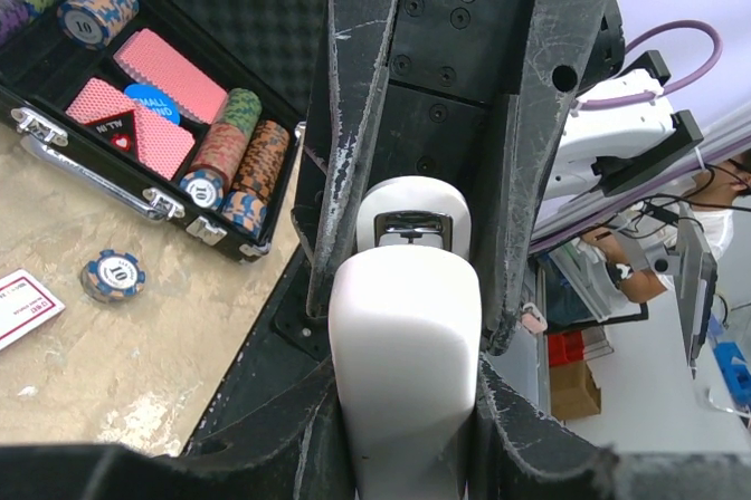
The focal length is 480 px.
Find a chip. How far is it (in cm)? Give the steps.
Location: (111, 273)
Edges: (93, 298), (134, 257)
Span in pixels = √((134 - 93)² + (298 - 257)²) = 58 px
Physical span ≈ 4.2 cm
Depth = focal length · physical span / span in pixels = 480 · 4.2 / 58 = 34.8 cm
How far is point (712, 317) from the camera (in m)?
2.80
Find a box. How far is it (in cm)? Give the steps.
Location: (576, 393)
Edges: (573, 363), (576, 418)
Span in pixels = √((576 - 573)² + (418 - 363)²) = 55 px
Physical span ≈ 32.3 cm
Depth = focal length · physical span / span in pixels = 480 · 32.3 / 55 = 281.9 cm
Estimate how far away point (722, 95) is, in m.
0.67
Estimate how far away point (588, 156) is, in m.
0.42
